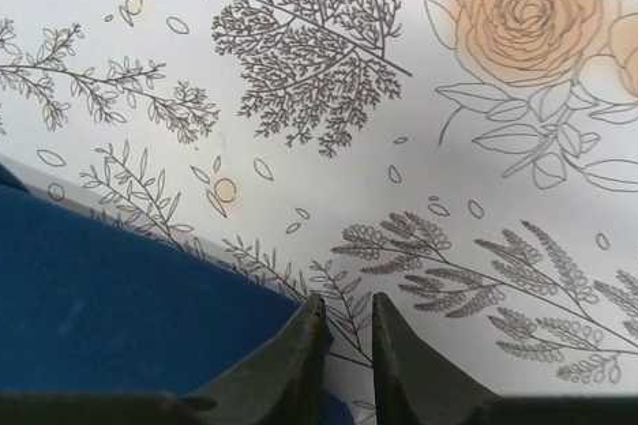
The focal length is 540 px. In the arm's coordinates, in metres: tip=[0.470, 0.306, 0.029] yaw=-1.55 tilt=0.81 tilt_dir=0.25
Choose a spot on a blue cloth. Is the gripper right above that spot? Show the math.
Blue cloth: at (41, 297)
Going straight down, the gripper lands at: (356, 296)
Offset right in the picture ≈ -0.091 m
Offset up in the picture ≈ 0.000 m
Picture right, in the arm's axes = (cos(yaw), sin(yaw)) = (cos(-1.55), sin(-1.55)) = (0.021, -1.000)
Picture up, in the arm's axes = (-sin(yaw), cos(yaw)) = (1.000, 0.021)
Move = offset right × picture right + offset up × picture up = -0.091 × (0.021, -1.000) + 0.000 × (1.000, 0.021) = (-0.002, 0.091) m
New position = tip + move = (0.470, 0.306) + (-0.002, 0.091) = (0.468, 0.397) m
Distance to move = √((-0.002)² + 0.091²) = 0.091 m
Lined up (within 0.02 m)? 0.091 ≥ 0.02, so no
